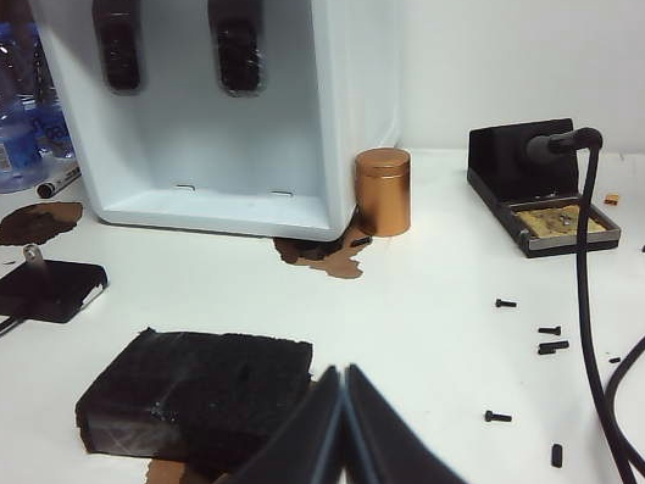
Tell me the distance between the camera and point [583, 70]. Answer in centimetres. Approx. 56 centimeters.
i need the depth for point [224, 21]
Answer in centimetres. Approx. 38 centimeters.
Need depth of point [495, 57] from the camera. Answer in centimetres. Approx. 58 centimeters.
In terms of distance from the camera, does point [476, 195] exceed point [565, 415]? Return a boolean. True
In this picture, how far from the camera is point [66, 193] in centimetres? Approx. 61 centimeters.
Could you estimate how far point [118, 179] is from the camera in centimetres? Approx. 52 centimeters.
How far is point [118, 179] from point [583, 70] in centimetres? Approx. 47 centimeters.
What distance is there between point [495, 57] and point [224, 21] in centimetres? Approx. 32 centimeters.
